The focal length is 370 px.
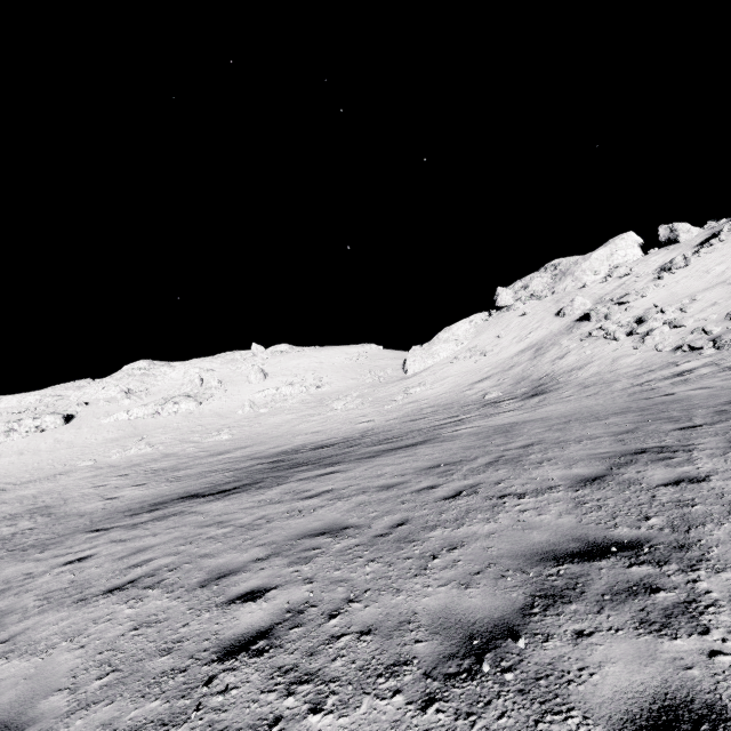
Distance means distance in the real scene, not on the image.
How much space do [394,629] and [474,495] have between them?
361 cm

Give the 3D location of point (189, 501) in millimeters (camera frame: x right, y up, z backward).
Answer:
(-6390, -4942, -13234)

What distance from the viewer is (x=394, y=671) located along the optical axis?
262cm

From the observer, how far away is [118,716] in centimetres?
295

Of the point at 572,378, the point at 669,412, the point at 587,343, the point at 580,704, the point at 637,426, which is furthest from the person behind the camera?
the point at 587,343

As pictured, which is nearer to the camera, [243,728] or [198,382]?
[243,728]

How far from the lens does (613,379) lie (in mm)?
21281

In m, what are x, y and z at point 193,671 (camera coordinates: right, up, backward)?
(-1.54, -2.74, -3.28)

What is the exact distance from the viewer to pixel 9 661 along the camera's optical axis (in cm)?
452

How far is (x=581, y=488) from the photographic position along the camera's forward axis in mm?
5453

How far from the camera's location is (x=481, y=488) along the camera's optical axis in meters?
6.61

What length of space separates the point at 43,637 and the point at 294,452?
1796 cm

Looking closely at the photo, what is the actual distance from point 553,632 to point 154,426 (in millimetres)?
49264

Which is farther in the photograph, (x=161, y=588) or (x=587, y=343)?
(x=587, y=343)

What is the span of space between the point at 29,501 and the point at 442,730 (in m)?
31.6

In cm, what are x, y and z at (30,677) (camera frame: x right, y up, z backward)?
(-366, -341, -399)

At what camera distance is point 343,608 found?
3611mm

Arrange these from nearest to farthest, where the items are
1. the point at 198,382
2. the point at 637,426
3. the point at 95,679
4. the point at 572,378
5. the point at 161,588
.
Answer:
the point at 95,679 → the point at 161,588 → the point at 637,426 → the point at 572,378 → the point at 198,382

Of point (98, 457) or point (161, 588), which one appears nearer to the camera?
point (161, 588)

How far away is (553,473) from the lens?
6504 millimetres

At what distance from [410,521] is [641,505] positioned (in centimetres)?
303

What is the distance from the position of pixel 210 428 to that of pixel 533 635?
43148 millimetres

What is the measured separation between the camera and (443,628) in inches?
115
